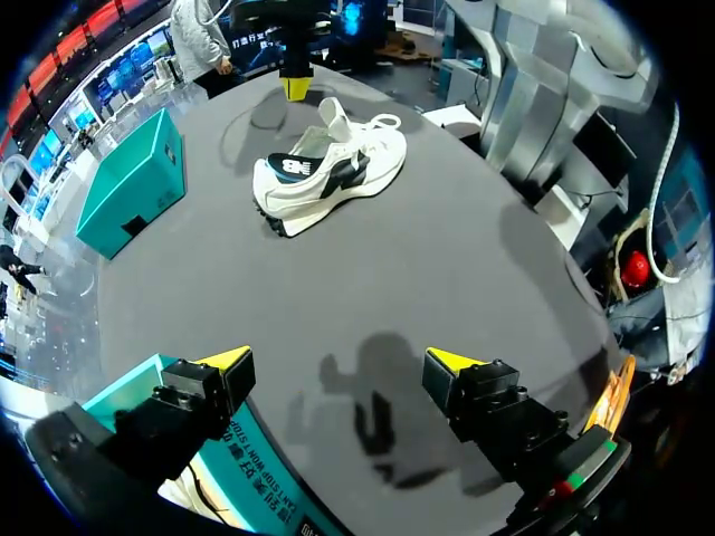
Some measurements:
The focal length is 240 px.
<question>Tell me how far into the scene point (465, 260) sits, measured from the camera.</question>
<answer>About 33.2cm.</answer>
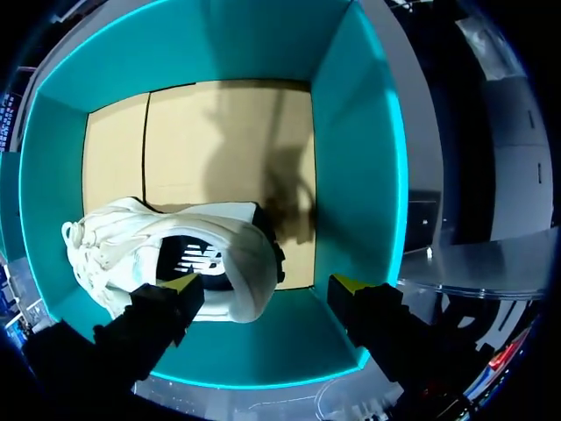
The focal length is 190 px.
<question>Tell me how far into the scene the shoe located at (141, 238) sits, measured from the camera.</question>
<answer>About 11.0cm.</answer>
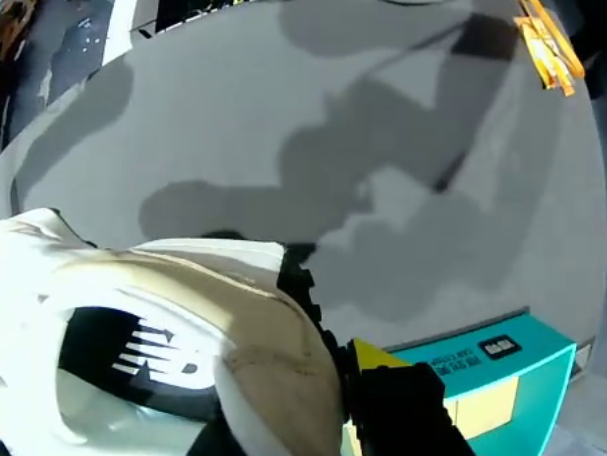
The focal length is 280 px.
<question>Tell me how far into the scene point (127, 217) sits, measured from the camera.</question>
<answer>About 42.0cm.</answer>
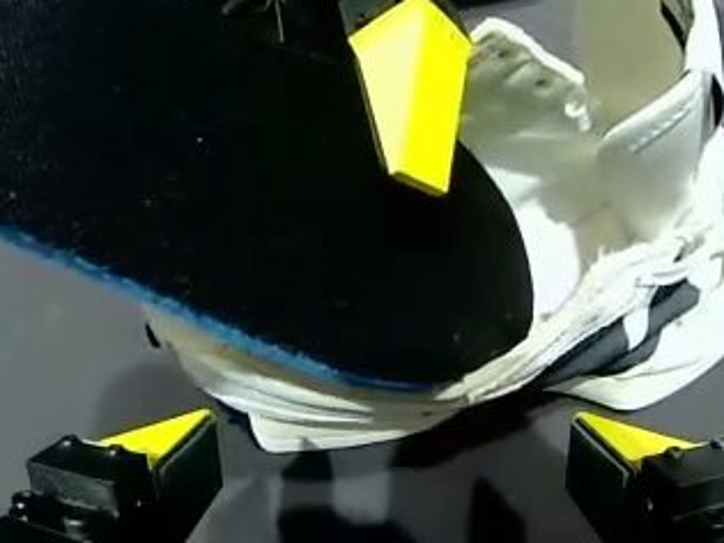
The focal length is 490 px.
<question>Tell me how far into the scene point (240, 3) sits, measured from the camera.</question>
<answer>About 13.7cm.</answer>
